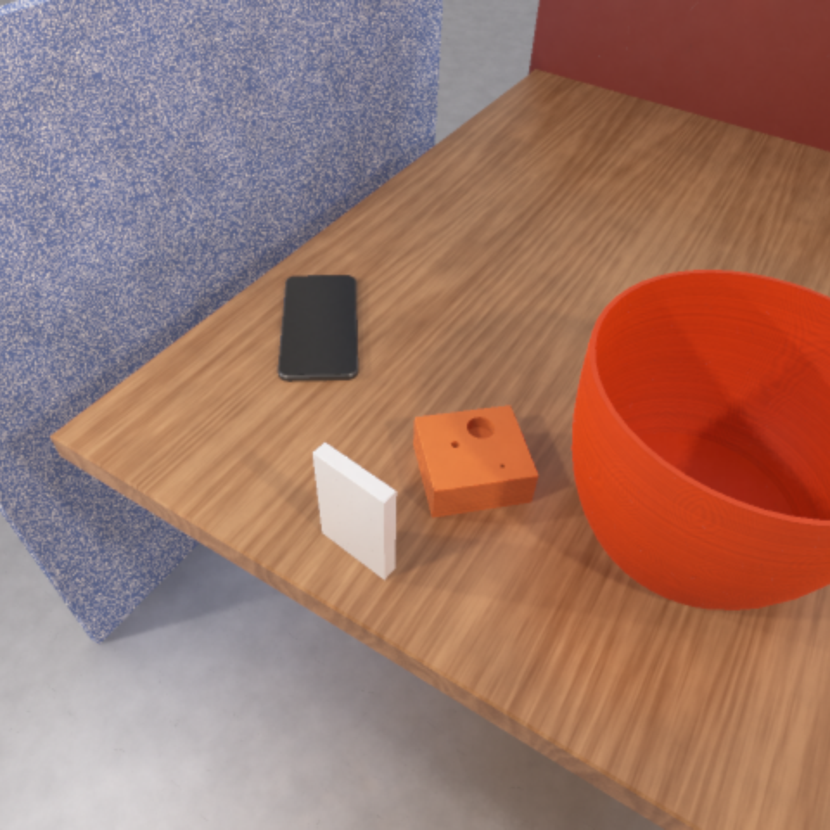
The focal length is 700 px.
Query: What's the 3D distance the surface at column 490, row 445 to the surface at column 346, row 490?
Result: About 14 cm
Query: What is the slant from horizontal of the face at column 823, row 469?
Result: About 72 deg
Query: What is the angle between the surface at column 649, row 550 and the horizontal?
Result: About 81 deg
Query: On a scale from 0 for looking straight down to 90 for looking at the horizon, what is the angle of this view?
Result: About 42 deg
